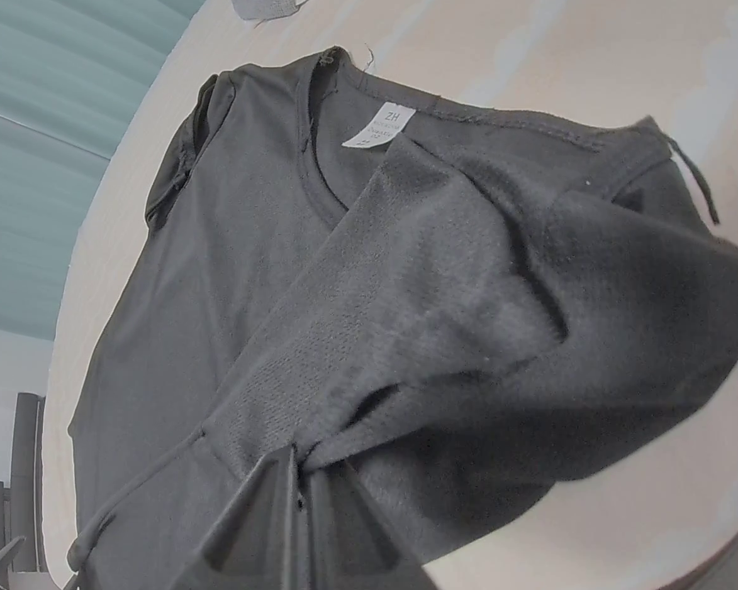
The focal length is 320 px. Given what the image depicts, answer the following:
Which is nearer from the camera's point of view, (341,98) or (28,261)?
(341,98)

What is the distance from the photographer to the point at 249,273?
0.578 ft

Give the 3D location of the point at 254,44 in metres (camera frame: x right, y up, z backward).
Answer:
(-0.113, 0.279, -0.286)

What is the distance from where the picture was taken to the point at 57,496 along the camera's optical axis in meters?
0.41

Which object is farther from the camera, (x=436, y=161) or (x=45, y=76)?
(x=45, y=76)

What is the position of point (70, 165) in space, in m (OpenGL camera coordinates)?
(-1.434, 0.646, -1.096)

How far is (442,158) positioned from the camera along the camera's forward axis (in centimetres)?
11.6

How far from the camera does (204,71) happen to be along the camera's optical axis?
38.8cm

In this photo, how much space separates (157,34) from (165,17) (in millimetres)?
86

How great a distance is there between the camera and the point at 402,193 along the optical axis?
0.12 metres

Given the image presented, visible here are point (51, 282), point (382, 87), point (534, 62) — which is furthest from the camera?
point (51, 282)

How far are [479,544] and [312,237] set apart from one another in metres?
0.14

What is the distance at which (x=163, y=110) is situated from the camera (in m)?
0.50

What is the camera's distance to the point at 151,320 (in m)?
0.25

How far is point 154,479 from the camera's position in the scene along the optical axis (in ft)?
0.63

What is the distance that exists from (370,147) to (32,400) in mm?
2669

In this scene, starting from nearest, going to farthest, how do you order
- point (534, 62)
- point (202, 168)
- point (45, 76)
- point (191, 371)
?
point (534, 62) < point (191, 371) < point (202, 168) < point (45, 76)

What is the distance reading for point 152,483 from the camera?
191 mm

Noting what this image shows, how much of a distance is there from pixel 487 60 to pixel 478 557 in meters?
0.18

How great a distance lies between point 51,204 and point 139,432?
1.82 m

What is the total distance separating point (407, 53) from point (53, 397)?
3.462 ft

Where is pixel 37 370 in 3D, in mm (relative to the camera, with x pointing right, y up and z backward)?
(-2291, -585, -1519)

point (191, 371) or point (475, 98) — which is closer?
point (475, 98)
